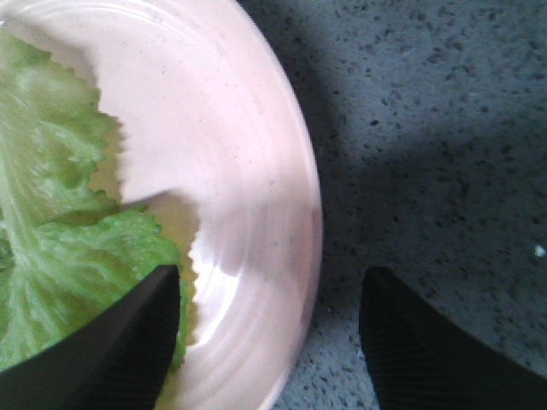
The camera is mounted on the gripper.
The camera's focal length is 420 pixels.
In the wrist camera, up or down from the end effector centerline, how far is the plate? Up 0.031 metres.
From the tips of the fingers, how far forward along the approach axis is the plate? About 0.047 metres.
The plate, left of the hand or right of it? Left.
